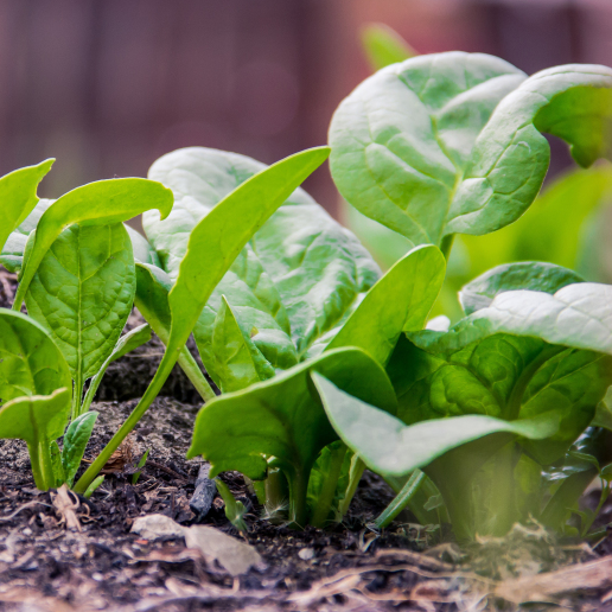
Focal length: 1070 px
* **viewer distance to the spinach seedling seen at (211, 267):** 0.25 meters.
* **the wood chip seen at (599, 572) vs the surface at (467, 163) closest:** The wood chip seen at (599, 572).
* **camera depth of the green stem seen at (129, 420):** 0.28 meters.
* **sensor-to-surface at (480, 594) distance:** 0.24 meters.
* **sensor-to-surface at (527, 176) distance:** 0.28 meters.
